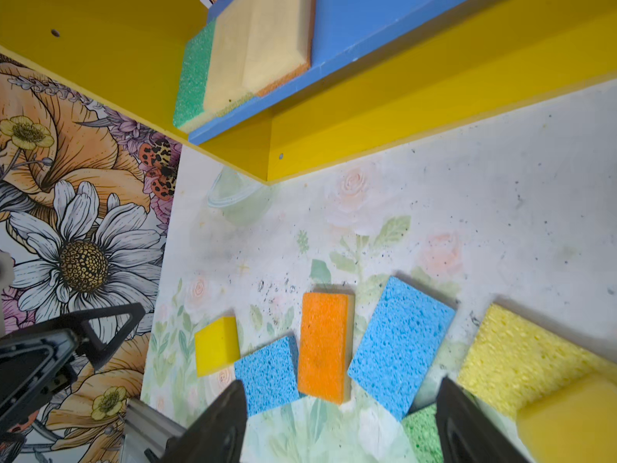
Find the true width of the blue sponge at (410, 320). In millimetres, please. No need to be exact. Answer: 73 mm
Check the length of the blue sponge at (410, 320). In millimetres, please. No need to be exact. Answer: 117 mm
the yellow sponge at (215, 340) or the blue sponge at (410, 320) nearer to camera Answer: the blue sponge
